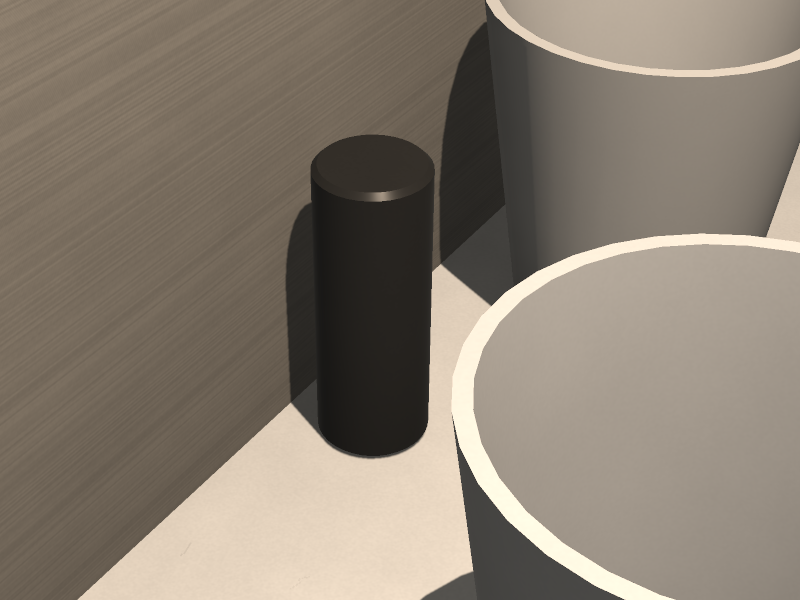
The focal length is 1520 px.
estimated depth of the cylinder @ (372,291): 314 millimetres
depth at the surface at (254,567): 314 millimetres
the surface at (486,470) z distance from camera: 198 millimetres
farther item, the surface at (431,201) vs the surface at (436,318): The surface at (436,318)
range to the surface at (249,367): 335 millimetres
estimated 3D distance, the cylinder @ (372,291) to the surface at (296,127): 38 millimetres
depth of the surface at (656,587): 273 millimetres
